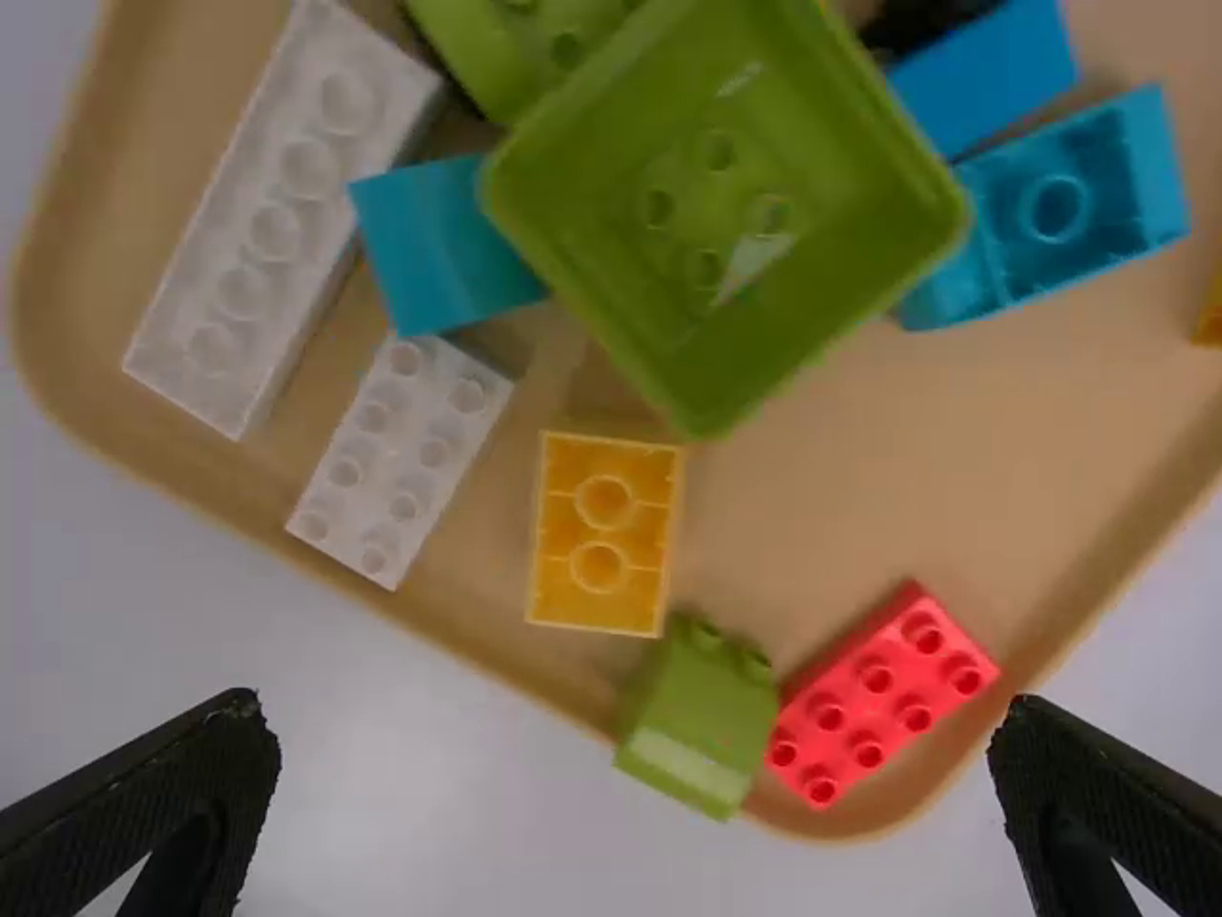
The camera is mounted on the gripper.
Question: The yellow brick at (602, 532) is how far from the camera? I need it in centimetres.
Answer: The depth is 17.6 centimetres.

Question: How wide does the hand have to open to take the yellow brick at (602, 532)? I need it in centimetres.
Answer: 3.3 centimetres wide.

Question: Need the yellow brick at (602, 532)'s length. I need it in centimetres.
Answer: Around 4.7 centimetres long.

